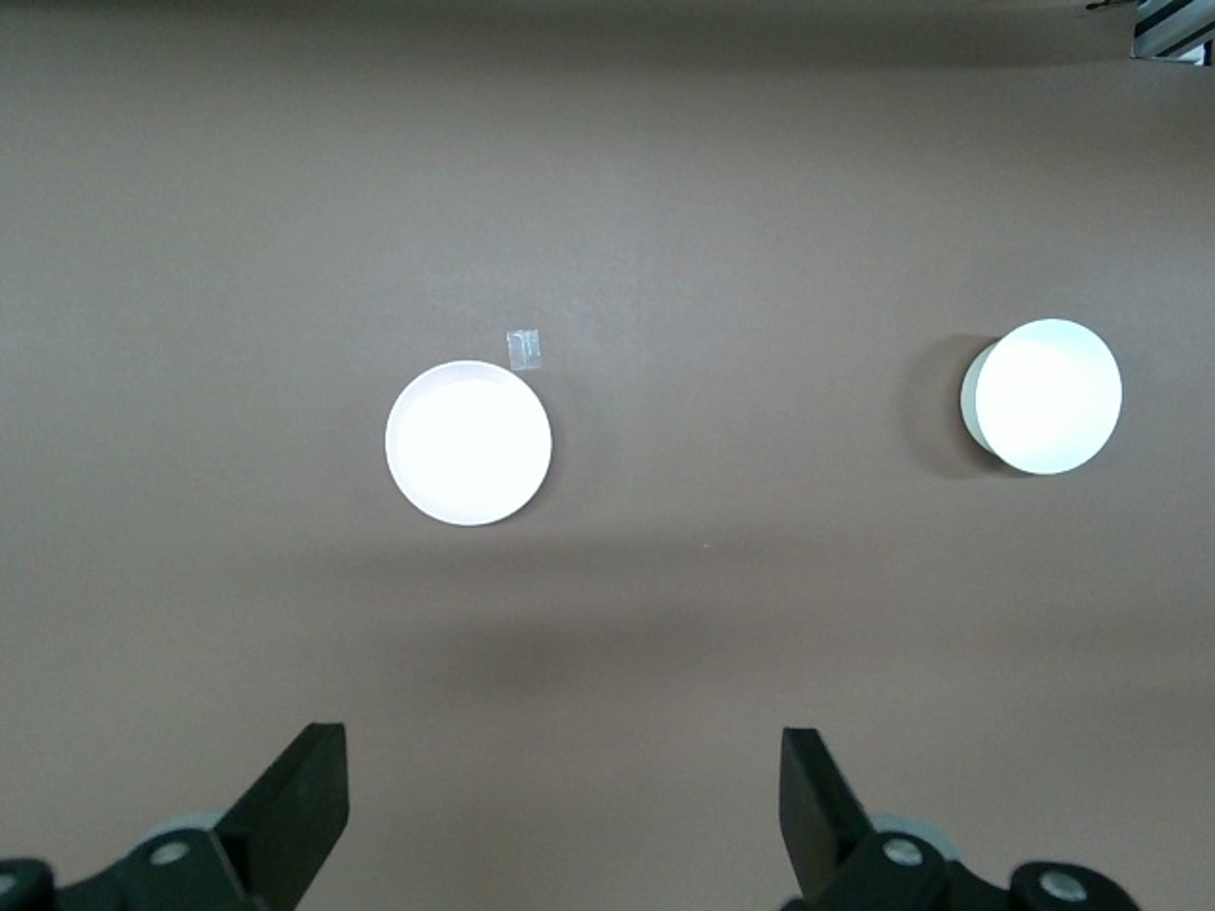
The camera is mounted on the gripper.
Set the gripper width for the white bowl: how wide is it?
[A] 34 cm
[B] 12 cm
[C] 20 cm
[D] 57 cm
[B] 12 cm
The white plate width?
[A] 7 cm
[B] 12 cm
[B] 12 cm
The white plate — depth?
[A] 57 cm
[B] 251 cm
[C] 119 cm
[A] 57 cm
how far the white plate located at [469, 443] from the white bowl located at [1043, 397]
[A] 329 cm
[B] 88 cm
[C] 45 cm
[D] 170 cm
[C] 45 cm
